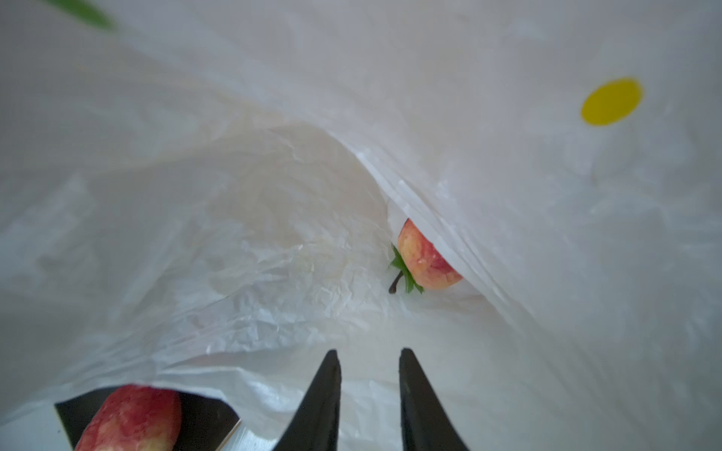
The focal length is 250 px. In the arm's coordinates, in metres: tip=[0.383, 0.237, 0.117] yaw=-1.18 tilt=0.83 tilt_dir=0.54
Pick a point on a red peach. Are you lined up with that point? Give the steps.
Red peach: at (136, 420)
Where the gripper would land if it went straight down: (388, 338)
Error right in the image: about -0.161 m
Error up in the image: about -0.043 m
Image right, in the arm's axes = (cos(yaw), sin(yaw)) = (cos(-1.18), sin(-1.18)) = (0.381, -0.925)
Image up, in the arm's axes = (-sin(yaw), cos(yaw)) = (0.925, 0.381)
Move = error right * image right + error up * image up = -0.161 * (0.381, -0.925) + (-0.043) * (0.925, 0.381) = (-0.101, 0.133) m
Goal = tip + move = (0.383, 0.237) + (-0.101, 0.133) = (0.282, 0.370) m
Length of the move = sqrt((-0.101)^2 + 0.133^2) = 0.167 m
Lined up (within 0.02 m)? 0.167 >= 0.02, so no
